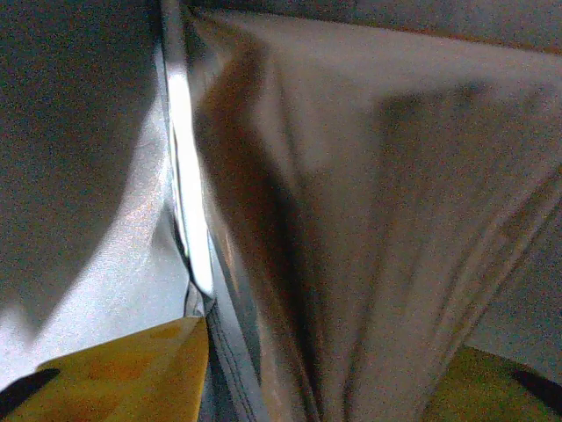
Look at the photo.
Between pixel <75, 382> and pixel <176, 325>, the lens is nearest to pixel <75, 382>.
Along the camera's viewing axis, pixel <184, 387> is 7.7 cm out.
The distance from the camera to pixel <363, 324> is 7.0 cm.
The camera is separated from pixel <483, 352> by 7.1 cm.
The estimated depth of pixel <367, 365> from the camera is 6.9 cm.
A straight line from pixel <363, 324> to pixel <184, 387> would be 4.2 cm long.
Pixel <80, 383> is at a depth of 6.0 cm.
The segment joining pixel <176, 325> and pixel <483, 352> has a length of 6.9 cm.
